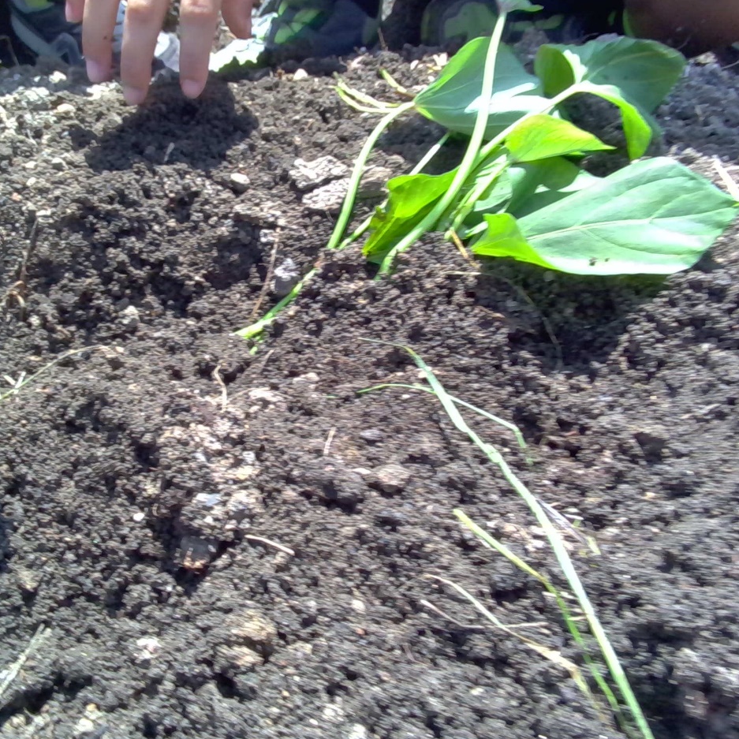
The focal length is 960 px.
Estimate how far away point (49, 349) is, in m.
0.512
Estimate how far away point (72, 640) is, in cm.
42.9
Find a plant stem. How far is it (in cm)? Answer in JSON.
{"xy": [561, 560], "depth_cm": 39.3}
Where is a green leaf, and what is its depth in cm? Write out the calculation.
Pixel: (620, 225)
Edges: (473, 248), (738, 204)
Apparent size = √((738 - 473)² + (248 - 204)²) = 269 px
Actual size ≈ 12.5 cm
Distance = focal length · actual size / apparent size = 960 · 12.5 / 269 = 44.6 cm
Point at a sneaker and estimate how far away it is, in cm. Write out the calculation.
Pixel: (481, 20)
Edges: (422, 14), (587, 29)
Apparent size = √((587 - 422)² + (29 - 14)²) = 166 px
Actual size ≈ 11.3 cm
Distance = focal length · actual size / apparent size = 960 · 11.3 / 166 = 65.3 cm
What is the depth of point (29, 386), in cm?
49.6
